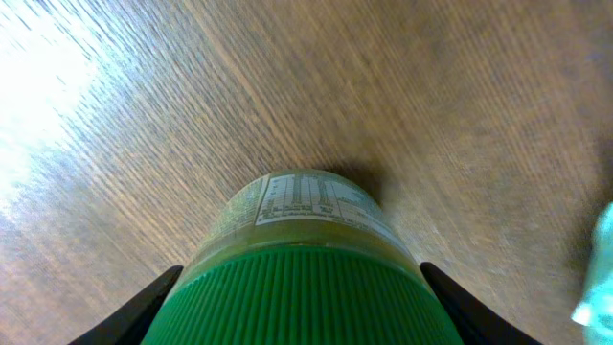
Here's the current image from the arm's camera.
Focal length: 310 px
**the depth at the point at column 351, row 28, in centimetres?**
10.9cm.

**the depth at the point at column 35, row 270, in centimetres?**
15.0cm.

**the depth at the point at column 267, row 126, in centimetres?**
12.2cm.

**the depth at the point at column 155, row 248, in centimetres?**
14.2cm.

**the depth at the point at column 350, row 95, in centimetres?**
11.6cm.

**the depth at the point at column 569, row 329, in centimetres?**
13.9cm.

